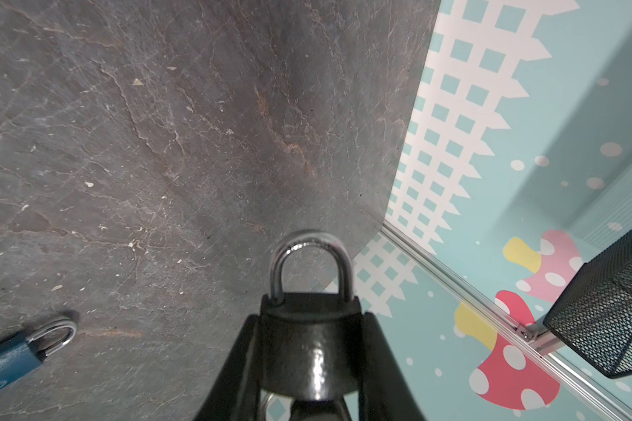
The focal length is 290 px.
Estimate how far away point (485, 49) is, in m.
0.45
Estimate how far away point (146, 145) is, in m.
0.22
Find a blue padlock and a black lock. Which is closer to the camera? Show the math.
Blue padlock: pixel (12, 357), depth ~ 21.1 cm
Black lock: pixel (310, 324), depth ~ 8.2 cm
Comparison: 8.2 < 21.1
Answer: black lock
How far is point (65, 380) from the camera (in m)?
0.28
